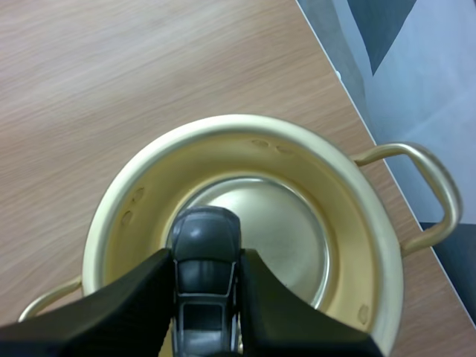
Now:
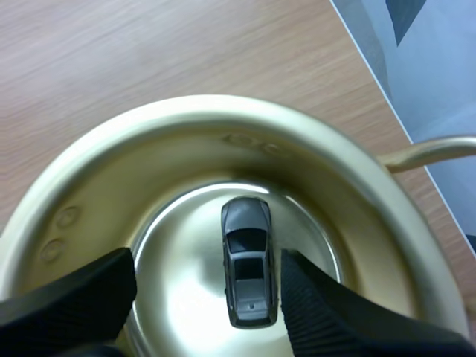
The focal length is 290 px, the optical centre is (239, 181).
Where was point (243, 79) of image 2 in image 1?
[255, 100]
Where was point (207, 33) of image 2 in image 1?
[228, 65]
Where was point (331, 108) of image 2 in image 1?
[320, 123]
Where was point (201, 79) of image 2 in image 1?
[223, 99]
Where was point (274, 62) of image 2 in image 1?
[279, 89]
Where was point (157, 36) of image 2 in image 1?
[189, 66]
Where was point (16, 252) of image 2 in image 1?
[106, 219]
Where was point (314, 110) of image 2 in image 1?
[308, 125]
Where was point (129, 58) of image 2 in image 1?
[166, 81]
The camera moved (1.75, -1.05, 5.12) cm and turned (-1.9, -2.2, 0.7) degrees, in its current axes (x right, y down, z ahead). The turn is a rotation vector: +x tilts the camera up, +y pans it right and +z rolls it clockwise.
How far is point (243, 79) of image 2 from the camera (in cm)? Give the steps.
Match in image 1: (255, 100)
Lens distortion: small
With the camera's turn undone = (255, 100) rotated by (1.9, 2.2, -0.7) degrees = (265, 89)
Parallax in x = 265 - 243 = 22 px
Pixels from centre = 265 - 239 = 26 px
Depth = (focal length * move right - pixels from centre * move ahead) / parallax = (290 * 1.75 - 26 * 5.12) / 22 = (507.5 - 133.12) / 22 = 374.38 / 22 = 17.0 cm
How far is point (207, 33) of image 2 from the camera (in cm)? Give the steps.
Match in image 1: (228, 65)
Lens distortion: small
With the camera's turn undone = (228, 65) rotated by (1.9, 2.2, -0.7) degrees = (238, 54)
Parallax in x = 238 - 207 = 31 px
Pixels from centre = 238 - 239 = -1 px
Depth = (focal length * move right - pixels from centre * move ahead) / parallax = (290 * 1.75 - (-1) * 5.12) / 31 = (507.5 - (-5.12)) / 31 = 512.62 / 31 = 16.5 cm
